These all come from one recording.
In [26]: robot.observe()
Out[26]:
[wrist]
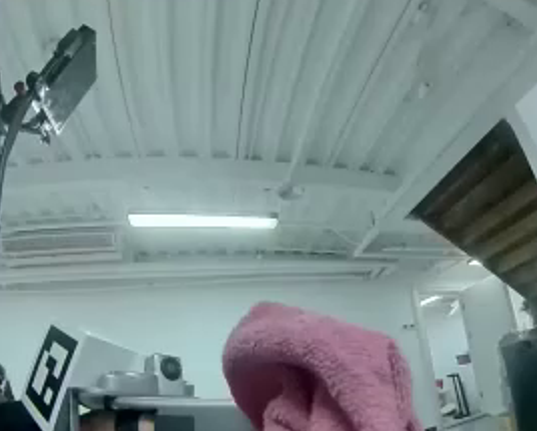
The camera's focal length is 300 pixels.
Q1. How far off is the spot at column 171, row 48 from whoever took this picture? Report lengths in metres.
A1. 1.76 m

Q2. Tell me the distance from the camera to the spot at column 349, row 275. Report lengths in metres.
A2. 3.92 m

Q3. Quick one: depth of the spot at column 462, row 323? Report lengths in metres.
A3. 3.78 m

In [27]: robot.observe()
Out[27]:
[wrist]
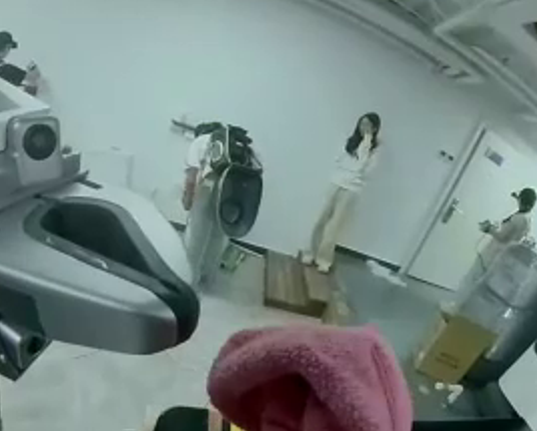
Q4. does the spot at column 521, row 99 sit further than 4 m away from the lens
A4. No

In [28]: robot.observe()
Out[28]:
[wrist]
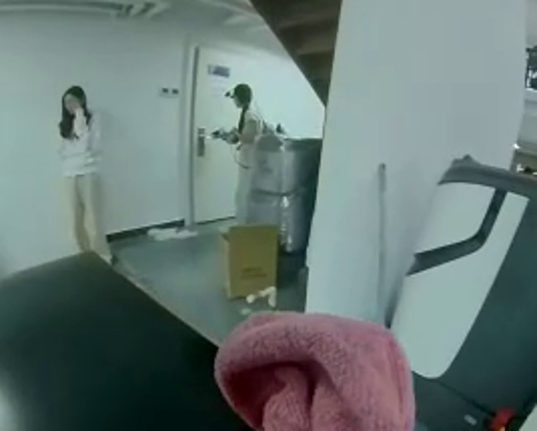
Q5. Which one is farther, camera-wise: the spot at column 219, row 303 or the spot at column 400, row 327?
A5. The spot at column 219, row 303

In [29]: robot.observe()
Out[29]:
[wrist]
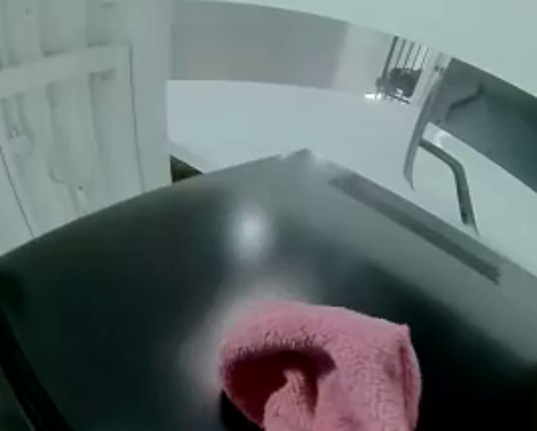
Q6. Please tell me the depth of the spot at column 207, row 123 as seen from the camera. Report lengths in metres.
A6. 2.30 m

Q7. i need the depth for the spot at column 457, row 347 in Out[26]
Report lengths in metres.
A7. 3.56 m

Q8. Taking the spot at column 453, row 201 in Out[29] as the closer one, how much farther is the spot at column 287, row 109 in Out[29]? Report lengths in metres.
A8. 1.69 m

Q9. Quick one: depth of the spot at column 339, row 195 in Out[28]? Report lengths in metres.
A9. 1.06 m

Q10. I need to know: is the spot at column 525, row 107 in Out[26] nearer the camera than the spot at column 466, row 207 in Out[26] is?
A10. Yes

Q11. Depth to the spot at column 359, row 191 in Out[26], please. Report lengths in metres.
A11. 2.65 m

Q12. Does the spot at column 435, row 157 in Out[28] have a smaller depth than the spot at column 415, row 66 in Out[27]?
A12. Yes

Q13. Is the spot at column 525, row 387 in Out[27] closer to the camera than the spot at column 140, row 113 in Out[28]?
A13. Yes

